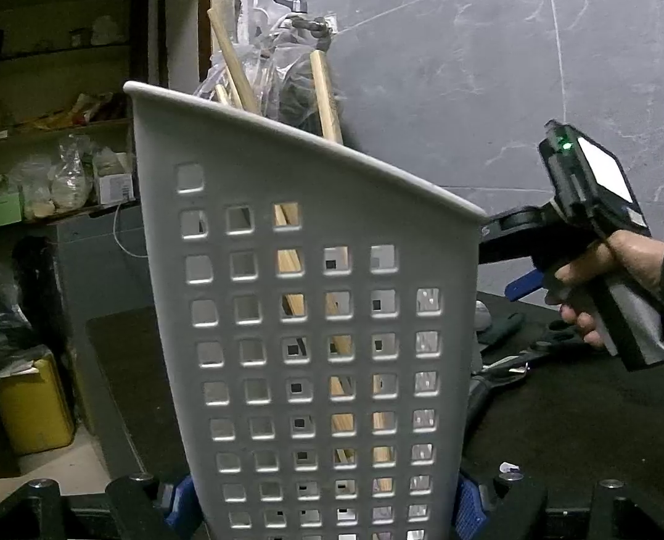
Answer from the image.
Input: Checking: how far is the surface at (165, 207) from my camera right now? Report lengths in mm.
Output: 86
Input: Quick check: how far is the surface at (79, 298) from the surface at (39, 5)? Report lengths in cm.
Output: 157.9
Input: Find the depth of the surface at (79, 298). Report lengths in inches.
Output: 42.5
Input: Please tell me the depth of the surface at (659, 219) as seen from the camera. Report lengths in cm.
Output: 39.4
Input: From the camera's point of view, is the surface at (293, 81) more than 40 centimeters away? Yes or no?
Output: Yes.
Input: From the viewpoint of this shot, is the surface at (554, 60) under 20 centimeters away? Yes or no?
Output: No.
